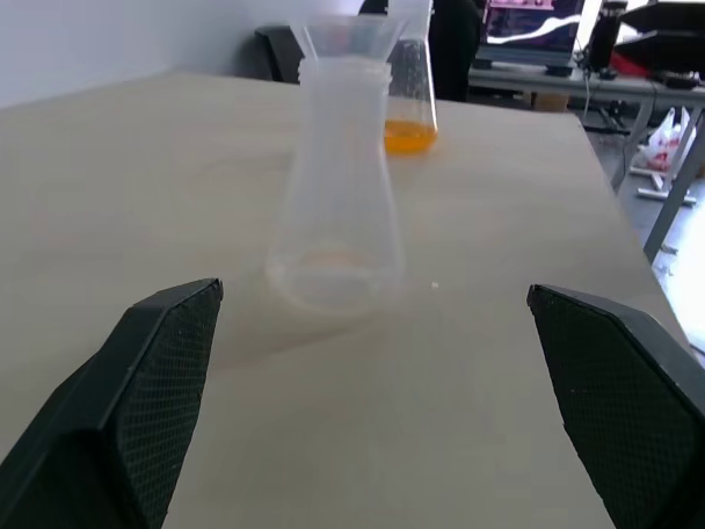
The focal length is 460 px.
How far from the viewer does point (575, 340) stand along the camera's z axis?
8.4 cm

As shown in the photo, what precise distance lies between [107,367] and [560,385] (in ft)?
0.264

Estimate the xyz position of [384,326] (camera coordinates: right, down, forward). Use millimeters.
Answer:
(17, 34, 252)

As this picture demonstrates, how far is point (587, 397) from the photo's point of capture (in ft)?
0.259

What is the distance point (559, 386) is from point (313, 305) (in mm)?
182

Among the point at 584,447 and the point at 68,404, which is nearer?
the point at 68,404

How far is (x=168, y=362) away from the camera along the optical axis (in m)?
0.071

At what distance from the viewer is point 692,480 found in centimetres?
5.8

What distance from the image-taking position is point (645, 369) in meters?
0.066

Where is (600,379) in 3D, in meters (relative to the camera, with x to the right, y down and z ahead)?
(0.041, 0.019, 0.076)

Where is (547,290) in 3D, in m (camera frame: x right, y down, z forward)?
(0.042, 0.006, 0.098)

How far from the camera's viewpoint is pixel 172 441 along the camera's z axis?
0.073m

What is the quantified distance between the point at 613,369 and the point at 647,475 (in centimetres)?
1.5

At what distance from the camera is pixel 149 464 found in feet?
0.210

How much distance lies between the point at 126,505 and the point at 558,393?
7.8 centimetres

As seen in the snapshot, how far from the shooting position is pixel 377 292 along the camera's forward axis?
0.272 m

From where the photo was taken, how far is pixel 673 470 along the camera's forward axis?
60 mm
